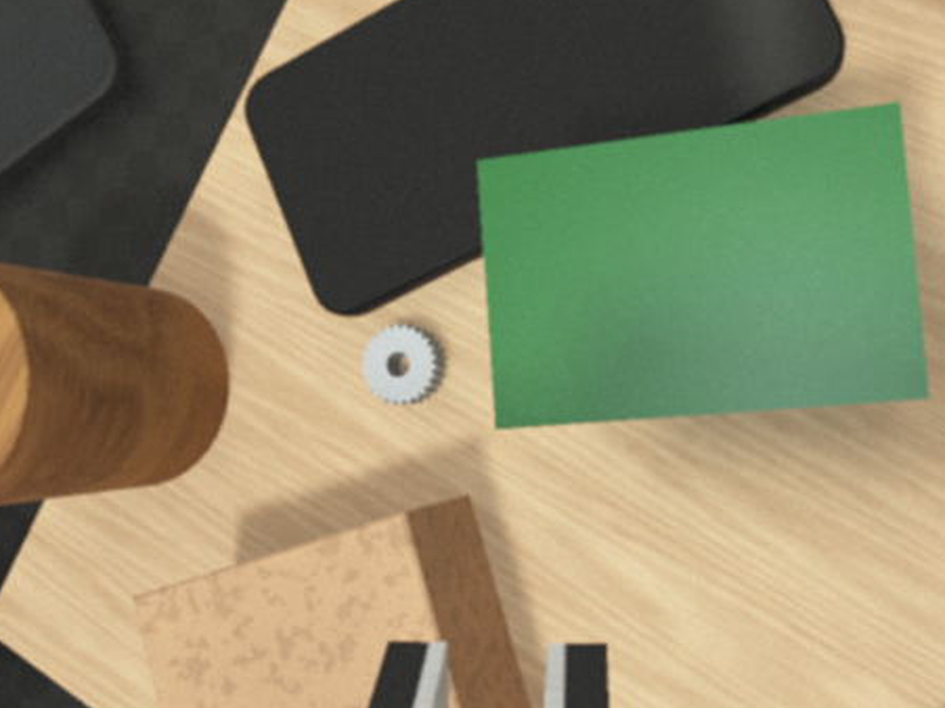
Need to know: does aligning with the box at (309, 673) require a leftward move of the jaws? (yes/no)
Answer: Yes
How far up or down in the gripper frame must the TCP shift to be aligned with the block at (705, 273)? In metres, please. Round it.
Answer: 0.04 m up
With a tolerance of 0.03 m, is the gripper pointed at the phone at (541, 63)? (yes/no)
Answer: No
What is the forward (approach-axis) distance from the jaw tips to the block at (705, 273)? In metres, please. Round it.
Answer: 0.07 m
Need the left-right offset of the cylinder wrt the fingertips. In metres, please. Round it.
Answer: 0.10 m left
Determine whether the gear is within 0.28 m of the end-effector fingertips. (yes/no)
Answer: Yes
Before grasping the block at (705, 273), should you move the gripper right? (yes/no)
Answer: Yes
